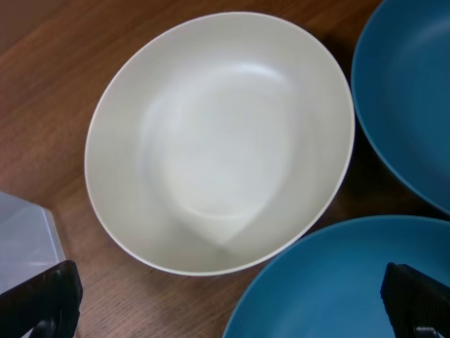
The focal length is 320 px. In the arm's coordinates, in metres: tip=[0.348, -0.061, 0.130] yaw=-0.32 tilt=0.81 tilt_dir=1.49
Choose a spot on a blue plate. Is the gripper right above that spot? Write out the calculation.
Blue plate: pixel (313, 297)
Spot straight below the gripper: (282, 277)
Gap right in the picture ≈ 0.017 m
Gap up in the picture ≈ -0.012 m
Picture right, in the arm's axes = (cos(yaw), sin(yaw)) = (cos(-0.32), sin(-0.32)) = (0.949, -0.315)
Picture up, in the arm's axes = (-sin(yaw), cos(yaw)) = (0.315, 0.949)
Move = gap right · picture right + gap up · picture up = 0.017 · (0.949, -0.315) + (-0.012) · (0.315, 0.949) = (0.012, -0.017) m
Goal = tip + move = (0.348, -0.061) + (0.012, -0.017) = (0.360, -0.078) m
Distance to move = √(0.012² + (-0.017)²) = 0.021 m
Lined up (within 0.02 m)? 0.021 ≥ 0.02, so no
